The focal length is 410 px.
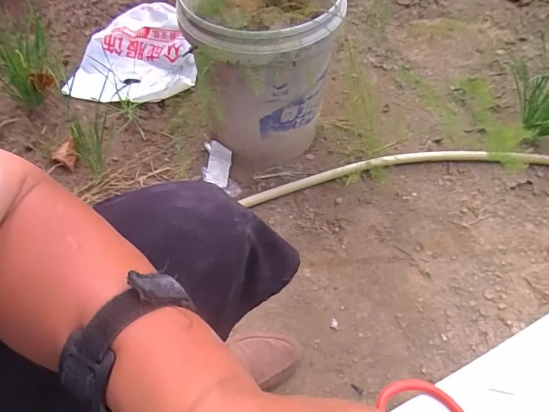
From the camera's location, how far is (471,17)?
118.8 cm

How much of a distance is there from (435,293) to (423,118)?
0.452 metres

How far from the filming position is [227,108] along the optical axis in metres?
0.807

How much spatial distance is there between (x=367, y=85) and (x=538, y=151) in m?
0.429

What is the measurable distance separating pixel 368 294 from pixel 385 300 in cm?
3.3

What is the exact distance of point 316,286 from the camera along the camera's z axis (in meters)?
0.799

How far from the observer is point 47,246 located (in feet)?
0.800

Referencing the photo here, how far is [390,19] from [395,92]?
293mm

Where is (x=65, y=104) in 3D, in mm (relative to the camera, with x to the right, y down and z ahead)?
(-558, -272, 1057)

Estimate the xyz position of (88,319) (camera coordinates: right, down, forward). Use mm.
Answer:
(-101, 61, 221)

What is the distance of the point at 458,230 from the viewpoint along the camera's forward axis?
33.54 inches

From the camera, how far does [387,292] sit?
0.787 metres

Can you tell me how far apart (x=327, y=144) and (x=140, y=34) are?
675 millimetres

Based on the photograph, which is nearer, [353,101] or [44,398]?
[44,398]

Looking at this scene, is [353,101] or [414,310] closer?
[414,310]

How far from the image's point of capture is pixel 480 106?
1003mm

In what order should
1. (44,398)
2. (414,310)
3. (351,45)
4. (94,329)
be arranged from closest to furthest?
(94,329)
(44,398)
(414,310)
(351,45)

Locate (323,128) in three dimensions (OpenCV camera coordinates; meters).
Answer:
(0.118, -0.188, 0.981)

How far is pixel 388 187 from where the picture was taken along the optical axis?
911 mm

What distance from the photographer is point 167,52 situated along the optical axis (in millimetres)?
1133

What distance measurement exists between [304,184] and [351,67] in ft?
1.339

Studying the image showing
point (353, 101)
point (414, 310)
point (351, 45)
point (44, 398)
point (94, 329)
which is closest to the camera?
point (94, 329)

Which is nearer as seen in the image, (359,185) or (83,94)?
(359,185)
